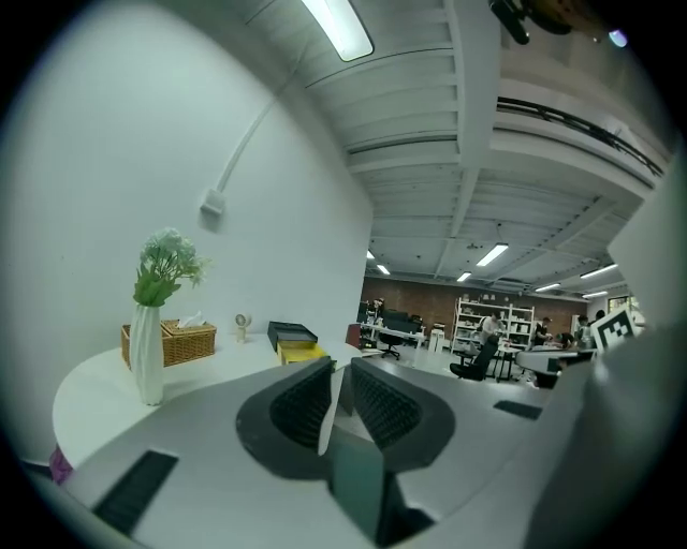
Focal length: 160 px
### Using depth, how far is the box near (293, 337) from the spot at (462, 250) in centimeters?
413.6 cm

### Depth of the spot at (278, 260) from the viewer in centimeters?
97.8 cm

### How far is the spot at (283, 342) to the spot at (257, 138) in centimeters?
111.5 cm

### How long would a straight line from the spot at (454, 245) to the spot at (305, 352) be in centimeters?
382.0 cm

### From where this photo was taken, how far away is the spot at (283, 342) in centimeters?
70.4 cm

